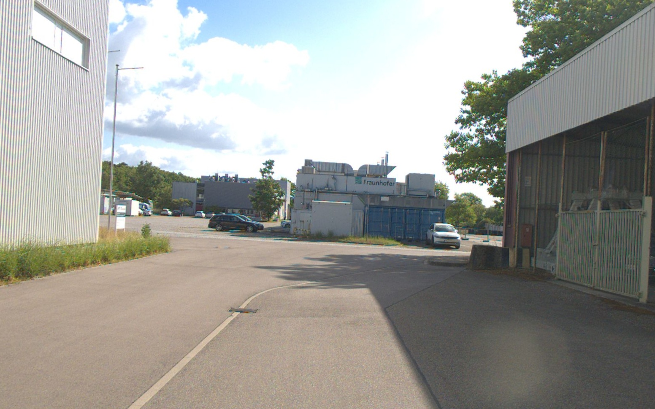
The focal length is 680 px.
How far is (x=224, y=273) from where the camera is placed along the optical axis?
58.4 feet

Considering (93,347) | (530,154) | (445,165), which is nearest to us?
(93,347)

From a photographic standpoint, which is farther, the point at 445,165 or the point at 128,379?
the point at 445,165

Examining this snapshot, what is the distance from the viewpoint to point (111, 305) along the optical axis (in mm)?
11198

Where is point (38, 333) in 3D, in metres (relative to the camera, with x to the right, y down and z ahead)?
(-3.62, 1.54, 8.55)

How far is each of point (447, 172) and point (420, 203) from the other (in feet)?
54.4

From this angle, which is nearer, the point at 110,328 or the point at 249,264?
the point at 110,328

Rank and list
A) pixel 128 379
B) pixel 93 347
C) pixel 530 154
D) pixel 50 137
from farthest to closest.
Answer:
pixel 530 154, pixel 50 137, pixel 93 347, pixel 128 379

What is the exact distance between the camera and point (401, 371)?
7.12 meters

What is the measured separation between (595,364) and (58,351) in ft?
19.7

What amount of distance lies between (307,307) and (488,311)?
320 centimetres

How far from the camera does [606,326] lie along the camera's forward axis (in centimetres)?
1042

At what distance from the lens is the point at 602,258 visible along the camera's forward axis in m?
15.9

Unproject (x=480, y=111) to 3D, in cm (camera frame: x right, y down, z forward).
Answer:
(701, -409, 3129)

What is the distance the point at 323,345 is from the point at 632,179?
62.4 feet

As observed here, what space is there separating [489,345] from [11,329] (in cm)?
604

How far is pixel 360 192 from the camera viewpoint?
58526 millimetres

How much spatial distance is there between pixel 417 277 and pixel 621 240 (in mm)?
5777

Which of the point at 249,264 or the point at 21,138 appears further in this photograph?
the point at 249,264

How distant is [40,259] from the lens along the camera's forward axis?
13.4 m

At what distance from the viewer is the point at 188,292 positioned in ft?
45.0

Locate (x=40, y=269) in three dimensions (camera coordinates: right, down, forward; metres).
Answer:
(-5.59, 1.21, 13.30)

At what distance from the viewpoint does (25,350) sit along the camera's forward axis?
7.45 meters
